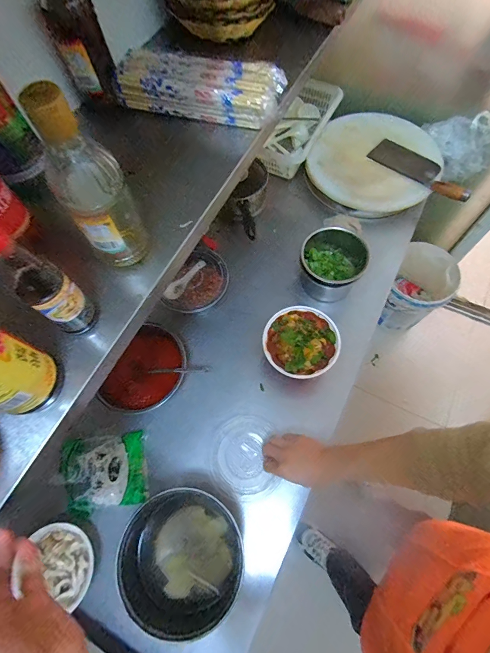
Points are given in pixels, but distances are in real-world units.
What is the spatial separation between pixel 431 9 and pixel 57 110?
0.97 m

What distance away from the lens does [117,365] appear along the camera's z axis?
2.328 feet

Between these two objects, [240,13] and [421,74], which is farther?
[421,74]

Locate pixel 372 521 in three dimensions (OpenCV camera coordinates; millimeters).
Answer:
(444, 677, 1136)

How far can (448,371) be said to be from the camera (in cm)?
161.3

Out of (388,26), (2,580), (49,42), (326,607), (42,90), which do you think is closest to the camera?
(42,90)

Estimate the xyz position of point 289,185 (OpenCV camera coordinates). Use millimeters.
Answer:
(133, -420, 975)

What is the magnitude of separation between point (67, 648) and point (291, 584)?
1.34m

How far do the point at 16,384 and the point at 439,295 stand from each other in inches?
60.32

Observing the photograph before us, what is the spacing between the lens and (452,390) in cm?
160.1

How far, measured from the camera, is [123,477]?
654 millimetres

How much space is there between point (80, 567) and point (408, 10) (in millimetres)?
1409

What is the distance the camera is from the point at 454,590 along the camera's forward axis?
0.48 m

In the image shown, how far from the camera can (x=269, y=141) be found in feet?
3.32

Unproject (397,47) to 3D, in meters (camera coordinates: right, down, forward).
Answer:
(0.418, -0.762, 0.894)

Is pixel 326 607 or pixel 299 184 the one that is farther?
pixel 326 607

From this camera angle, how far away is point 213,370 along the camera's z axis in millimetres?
764

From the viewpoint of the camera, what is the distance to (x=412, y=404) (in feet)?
5.15

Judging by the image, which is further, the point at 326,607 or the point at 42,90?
the point at 326,607

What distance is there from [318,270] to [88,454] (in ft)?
2.10

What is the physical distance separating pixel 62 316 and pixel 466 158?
1177 millimetres

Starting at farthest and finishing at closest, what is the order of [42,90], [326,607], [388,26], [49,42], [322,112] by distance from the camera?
[326,607], [322,112], [388,26], [49,42], [42,90]

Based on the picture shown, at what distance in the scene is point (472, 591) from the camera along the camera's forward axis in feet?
1.48
